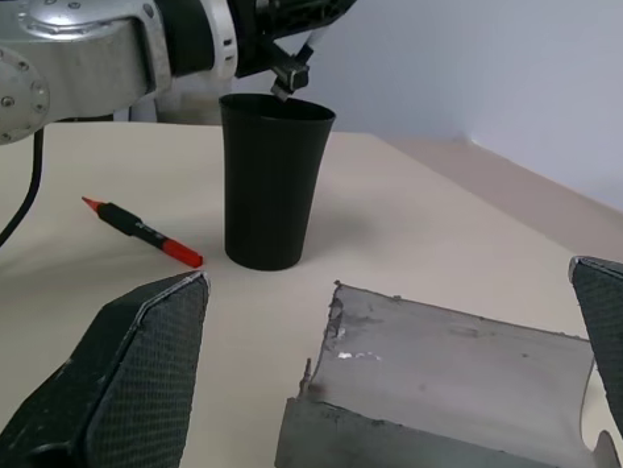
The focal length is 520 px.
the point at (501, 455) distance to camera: 21 centimetres.
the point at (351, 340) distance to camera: 30 centimetres.
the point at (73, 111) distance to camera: 28 centimetres.
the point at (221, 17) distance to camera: 29 centimetres.
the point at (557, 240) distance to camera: 54 centimetres.
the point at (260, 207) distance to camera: 36 centimetres.
